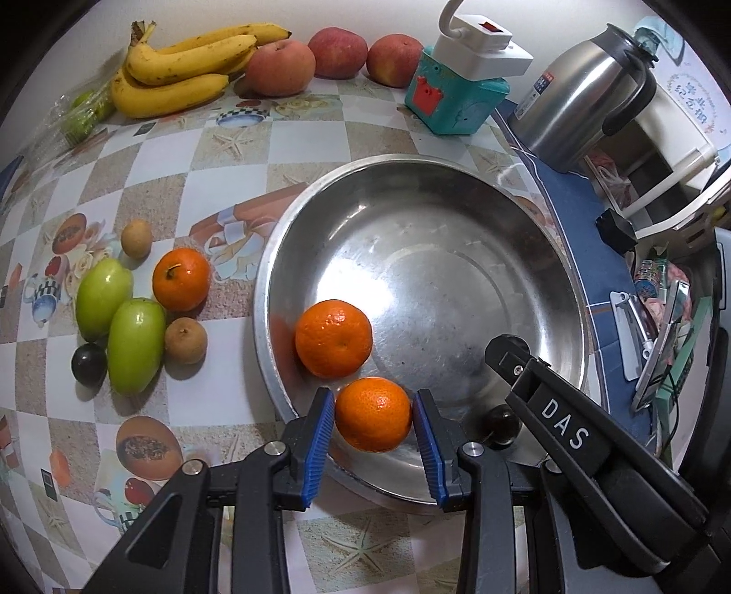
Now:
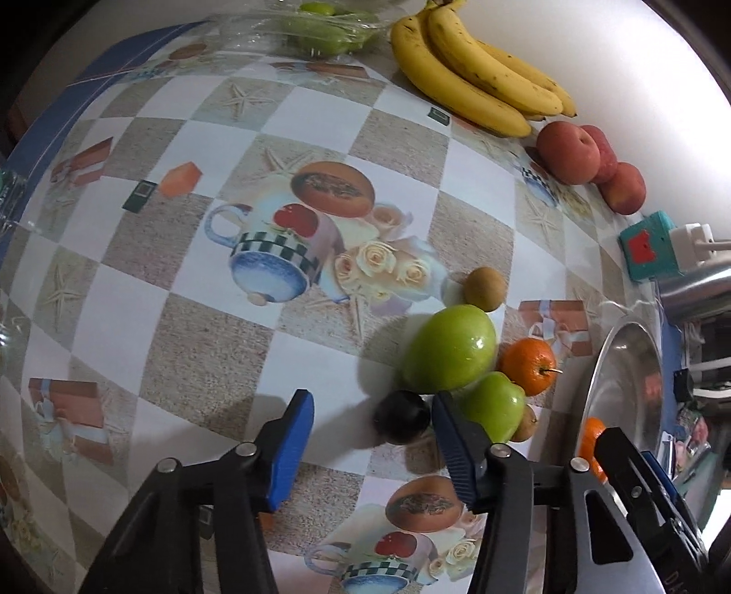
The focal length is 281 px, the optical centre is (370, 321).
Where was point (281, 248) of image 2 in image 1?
[47, 288]
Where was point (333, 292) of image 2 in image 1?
[65, 300]
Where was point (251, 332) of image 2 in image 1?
[40, 345]
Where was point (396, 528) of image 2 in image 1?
[131, 474]
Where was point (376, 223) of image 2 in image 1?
[85, 241]
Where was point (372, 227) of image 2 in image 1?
[83, 245]
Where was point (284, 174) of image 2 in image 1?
[50, 243]
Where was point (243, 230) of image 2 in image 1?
[35, 289]
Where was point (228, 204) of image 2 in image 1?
[30, 278]
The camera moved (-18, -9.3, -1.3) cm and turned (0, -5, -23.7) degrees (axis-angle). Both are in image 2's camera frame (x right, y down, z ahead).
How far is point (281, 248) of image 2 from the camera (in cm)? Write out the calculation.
Same point in image 1: (47, 288)
Lens distortion: too large to triangulate
Depth by eye ≈ 14.5 cm
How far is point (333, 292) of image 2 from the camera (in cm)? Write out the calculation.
Same point in image 1: (65, 300)
Lens distortion: too large to triangulate
Depth by eye ≈ 14.9 cm
